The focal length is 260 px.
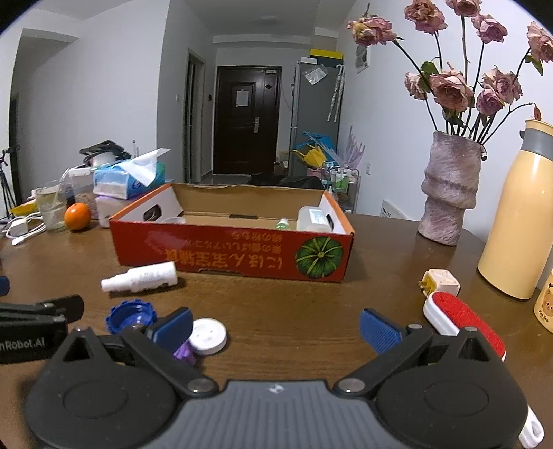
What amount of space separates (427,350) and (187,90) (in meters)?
3.979

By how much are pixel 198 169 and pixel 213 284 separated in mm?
3887

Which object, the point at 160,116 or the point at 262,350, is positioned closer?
the point at 262,350

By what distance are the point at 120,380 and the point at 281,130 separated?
4.804 meters

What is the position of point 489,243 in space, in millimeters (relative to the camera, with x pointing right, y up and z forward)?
(399, 11, 362)

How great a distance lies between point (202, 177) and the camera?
13.849ft

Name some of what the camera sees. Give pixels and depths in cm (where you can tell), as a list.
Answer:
- clear plastic container (313, 218)
- yellow flask (518, 214)
- green spray bottle (283, 225)
- white round cap (209, 337): 22.3 cm
- small plug adapter (441, 282): 29.1 cm
- red lint brush (461, 319): 22.5 cm

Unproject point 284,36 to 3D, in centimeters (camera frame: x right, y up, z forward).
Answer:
(13.3, 370.0, 331.7)

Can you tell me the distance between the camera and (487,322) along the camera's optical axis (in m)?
0.259

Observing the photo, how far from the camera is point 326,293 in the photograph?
315 millimetres

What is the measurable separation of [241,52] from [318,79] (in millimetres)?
2246

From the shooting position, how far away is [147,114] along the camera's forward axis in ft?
7.275

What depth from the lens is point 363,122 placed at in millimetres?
1881

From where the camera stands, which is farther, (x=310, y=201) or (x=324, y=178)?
(x=324, y=178)

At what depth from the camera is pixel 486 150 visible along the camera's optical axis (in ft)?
1.868

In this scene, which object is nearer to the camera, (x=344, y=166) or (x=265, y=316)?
(x=265, y=316)

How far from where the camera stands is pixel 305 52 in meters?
3.574

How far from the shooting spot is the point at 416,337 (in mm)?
76
